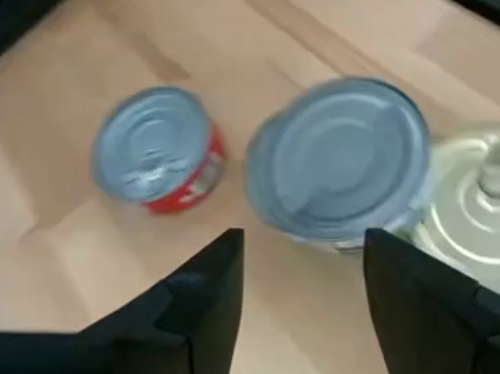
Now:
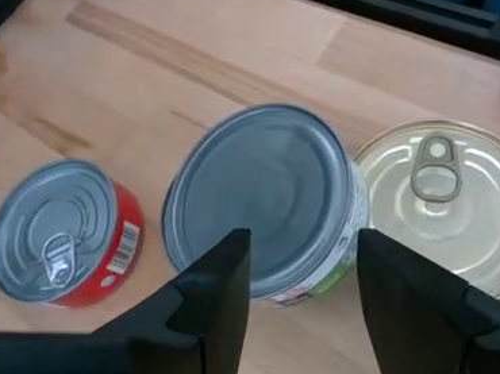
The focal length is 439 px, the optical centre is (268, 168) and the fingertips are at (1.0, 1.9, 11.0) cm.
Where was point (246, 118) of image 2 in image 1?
[341, 87]
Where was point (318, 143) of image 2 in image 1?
[405, 124]
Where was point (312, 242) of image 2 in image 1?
[379, 206]
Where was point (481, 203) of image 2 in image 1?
out of view
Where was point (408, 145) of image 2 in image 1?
[484, 141]
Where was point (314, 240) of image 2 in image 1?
[381, 205]
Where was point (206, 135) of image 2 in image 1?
[299, 94]
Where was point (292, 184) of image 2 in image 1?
[372, 155]
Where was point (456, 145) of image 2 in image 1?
out of view
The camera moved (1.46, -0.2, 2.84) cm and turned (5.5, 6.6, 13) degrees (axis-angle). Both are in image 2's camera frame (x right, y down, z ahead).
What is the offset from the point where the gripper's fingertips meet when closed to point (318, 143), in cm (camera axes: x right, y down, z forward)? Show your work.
Match in image 1: (405, 124)
Lens distortion: small
With the camera's turn undone = (405, 124) rotated by (-5.5, -6.6, -13) degrees = (343, 144)
Disparity in x = 343 - 318 = 25 px
Pixels from centre = 343 - 268 = 75 px
Depth = (focal length · move right - pixels from centre · move ahead) / disparity = (439 · 1.46 - 75 · 2.84) / 25 = (640.94 - 213) / 25 = 427.94 / 25 = 17.1 cm
Right of the camera = (x - centre x) · depth / focal length = (318 - 268) · 17.1 / 439 = 1.9 cm
Down from the camera = (y - centre y) · depth / focal length = (143 - 168) · 17.1 / 439 = -1.0 cm
Offset = (right, down, depth) - fingertips = (1.9, -1.0, 17.1) - (1.0, 1.9, 11.0) = (0.9, -2.9, 6.1) cm
Would the fingertips close on that exact spot? no
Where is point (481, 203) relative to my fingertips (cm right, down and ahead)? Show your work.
Match in image 1: out of view, so can't triangulate
Depth by eye ≈ 18.2 cm
Right of the camera = (x - centre x) · depth / focal length = (481 - 268) · 18.2 / 439 = 8.8 cm
Down from the camera = (y - centre y) · depth / focal length = (203 - 168) · 18.2 / 439 = 1.5 cm
Offset = (right, down, depth) - fingertips = (8.8, 1.5, 18.2) - (1.0, 1.9, 11.0) = (7.8, -0.4, 7.2) cm
Would the fingertips close on that exact spot? no
